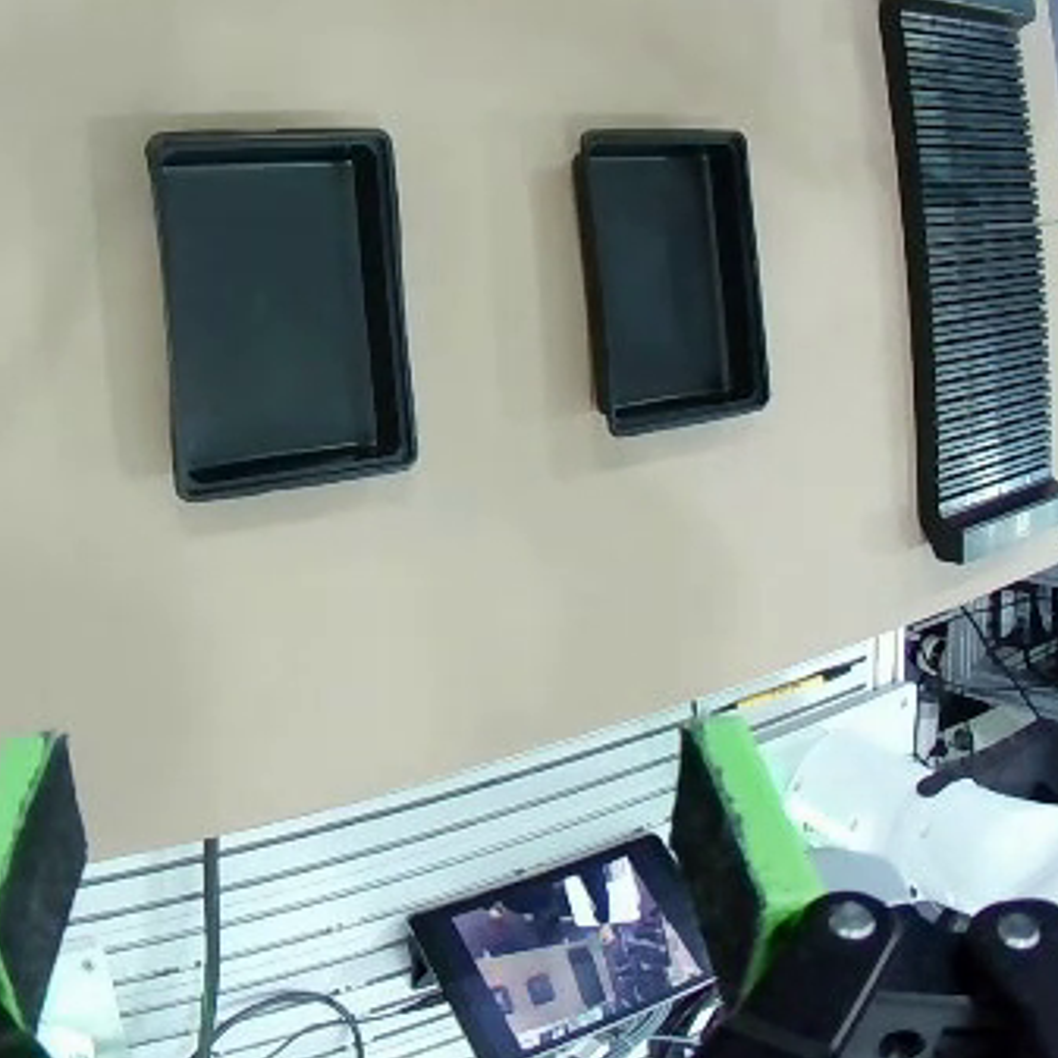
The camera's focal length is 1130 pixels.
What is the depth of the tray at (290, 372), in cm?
60.4
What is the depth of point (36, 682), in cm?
57.7
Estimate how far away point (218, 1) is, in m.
0.597
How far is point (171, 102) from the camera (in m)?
0.590
